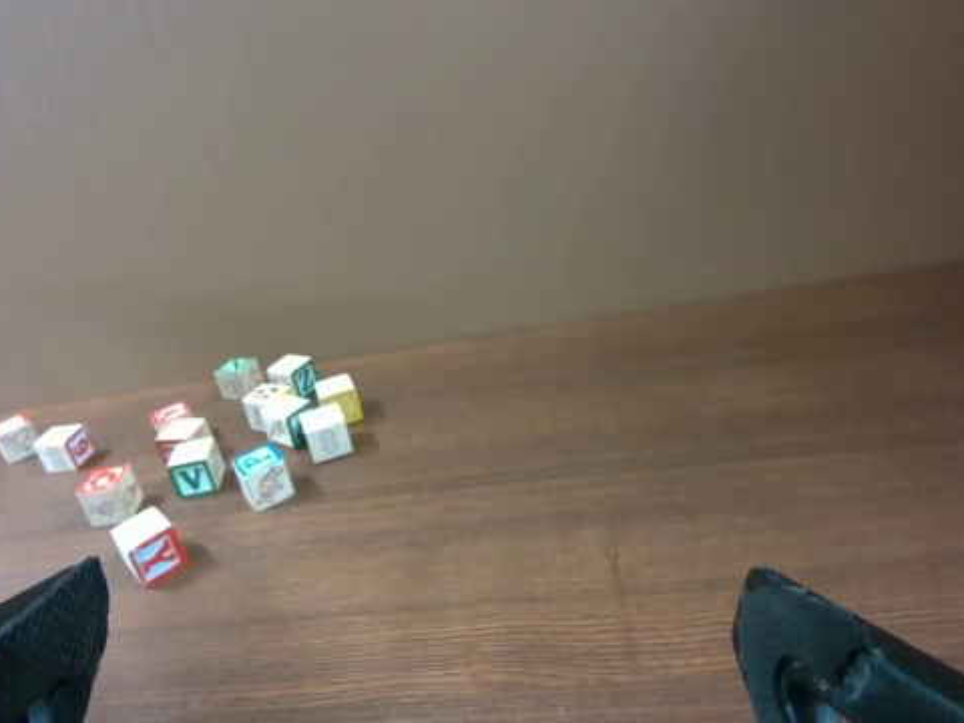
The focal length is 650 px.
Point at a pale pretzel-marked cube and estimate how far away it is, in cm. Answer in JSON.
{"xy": [322, 420], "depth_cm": 47.7}
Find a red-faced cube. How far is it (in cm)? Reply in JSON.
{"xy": [143, 535], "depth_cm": 38.4}
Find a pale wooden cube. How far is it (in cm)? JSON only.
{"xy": [260, 468], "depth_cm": 43.3}
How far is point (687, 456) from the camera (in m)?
0.407
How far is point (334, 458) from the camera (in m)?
0.481
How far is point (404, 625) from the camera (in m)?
0.327
